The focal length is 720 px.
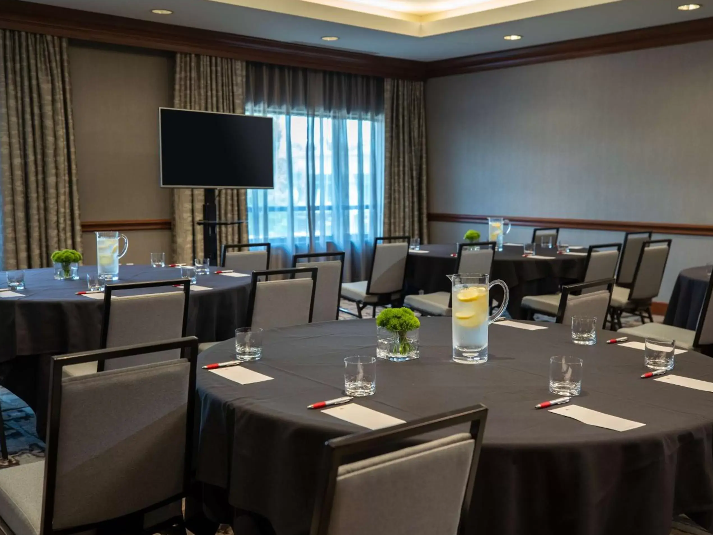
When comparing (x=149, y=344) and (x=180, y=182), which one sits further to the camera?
(x=180, y=182)

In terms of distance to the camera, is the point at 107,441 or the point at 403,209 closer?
the point at 107,441

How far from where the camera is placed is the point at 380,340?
2474mm

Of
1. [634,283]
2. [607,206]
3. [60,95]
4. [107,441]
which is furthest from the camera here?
[607,206]

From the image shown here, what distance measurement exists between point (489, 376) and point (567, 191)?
616 centimetres

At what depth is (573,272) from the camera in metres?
5.73

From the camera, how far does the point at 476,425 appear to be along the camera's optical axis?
4.60 feet

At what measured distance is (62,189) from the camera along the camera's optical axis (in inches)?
256

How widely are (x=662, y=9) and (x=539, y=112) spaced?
2.08 metres

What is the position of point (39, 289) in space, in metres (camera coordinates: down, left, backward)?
(0.12, 1.73, -3.95)

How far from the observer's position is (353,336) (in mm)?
2788

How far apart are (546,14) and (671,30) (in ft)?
4.45

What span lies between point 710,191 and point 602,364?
5.23 m

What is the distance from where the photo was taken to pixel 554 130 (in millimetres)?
8032

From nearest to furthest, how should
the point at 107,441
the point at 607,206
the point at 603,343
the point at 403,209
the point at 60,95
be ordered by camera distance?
the point at 107,441 < the point at 603,343 < the point at 60,95 < the point at 607,206 < the point at 403,209

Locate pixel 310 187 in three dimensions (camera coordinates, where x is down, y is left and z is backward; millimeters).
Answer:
(-927, 537, -8375)

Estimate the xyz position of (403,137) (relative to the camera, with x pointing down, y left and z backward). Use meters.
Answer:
(-1.66, -0.60, -9.18)

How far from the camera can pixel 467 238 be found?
605 cm

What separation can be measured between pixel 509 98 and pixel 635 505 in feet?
24.0

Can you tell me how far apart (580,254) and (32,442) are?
14.0 feet

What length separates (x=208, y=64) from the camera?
24.1 feet

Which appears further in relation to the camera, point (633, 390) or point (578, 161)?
point (578, 161)

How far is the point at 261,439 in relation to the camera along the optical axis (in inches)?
73.1
